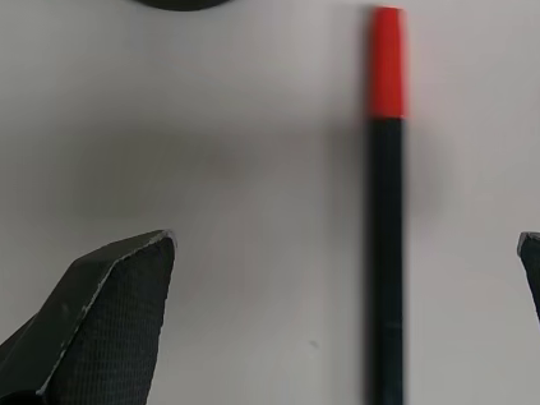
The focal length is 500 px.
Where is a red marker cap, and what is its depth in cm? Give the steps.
Position in the image: (387, 97)
Edges: (370, 62), (404, 62)
Span in pixels = 404 - 370 = 34 px
Actual span ≈ 1.0 cm
Distance from the camera = focal length · actual span / span in pixels = 500 · 1.0 / 34 = 14.7 cm
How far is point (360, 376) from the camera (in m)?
0.151
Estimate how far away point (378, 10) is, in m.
0.159
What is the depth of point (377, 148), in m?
0.153
